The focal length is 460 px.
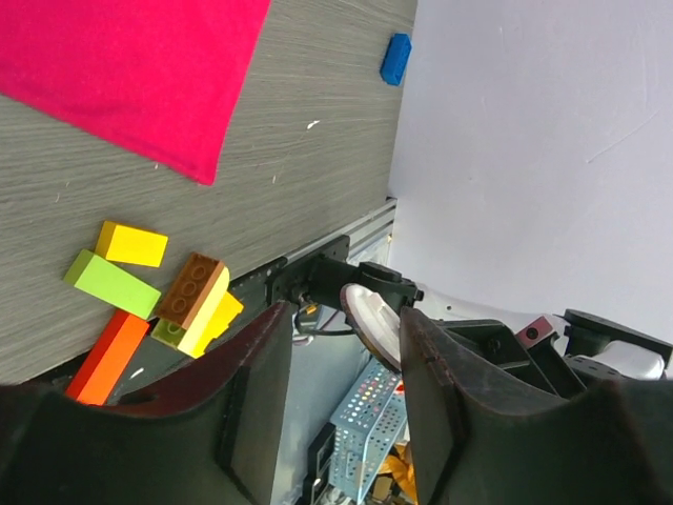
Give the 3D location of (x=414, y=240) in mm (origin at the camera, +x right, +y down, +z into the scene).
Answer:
(148, -22, 850)

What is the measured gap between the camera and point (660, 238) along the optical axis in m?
0.66

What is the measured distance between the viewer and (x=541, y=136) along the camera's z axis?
69.8 centimetres

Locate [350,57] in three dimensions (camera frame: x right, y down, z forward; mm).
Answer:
(18, -242, 563)

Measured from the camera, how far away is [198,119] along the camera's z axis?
1.196 ft

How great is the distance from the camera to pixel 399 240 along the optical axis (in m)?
0.87

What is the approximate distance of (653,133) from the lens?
0.63 meters

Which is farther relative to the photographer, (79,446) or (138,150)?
(138,150)

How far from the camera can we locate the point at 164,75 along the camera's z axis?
326 mm

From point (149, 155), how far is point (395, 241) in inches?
23.36

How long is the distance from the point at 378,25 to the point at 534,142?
30.5cm

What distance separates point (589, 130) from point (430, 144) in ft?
0.81

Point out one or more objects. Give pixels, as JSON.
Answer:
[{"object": "brooch", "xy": [371, 321]}]

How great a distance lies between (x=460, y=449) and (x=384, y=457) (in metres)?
1.02

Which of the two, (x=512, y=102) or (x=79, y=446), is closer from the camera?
(x=79, y=446)

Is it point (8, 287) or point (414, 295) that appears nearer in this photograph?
point (8, 287)

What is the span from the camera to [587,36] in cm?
63.2

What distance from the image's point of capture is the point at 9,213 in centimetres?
26.3
